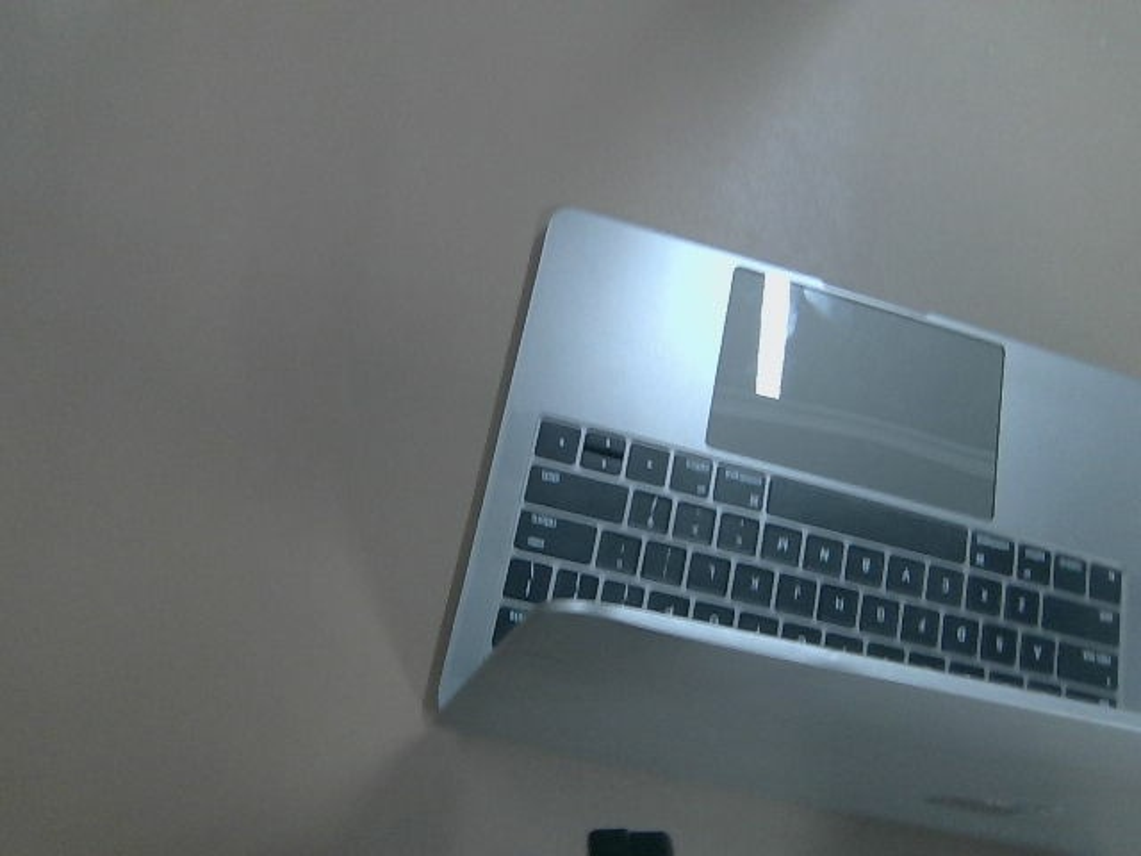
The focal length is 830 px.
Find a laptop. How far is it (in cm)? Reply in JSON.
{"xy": [806, 539], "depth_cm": 35.0}
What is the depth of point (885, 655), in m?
0.346
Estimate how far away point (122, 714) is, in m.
0.292
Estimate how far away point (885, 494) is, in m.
0.361
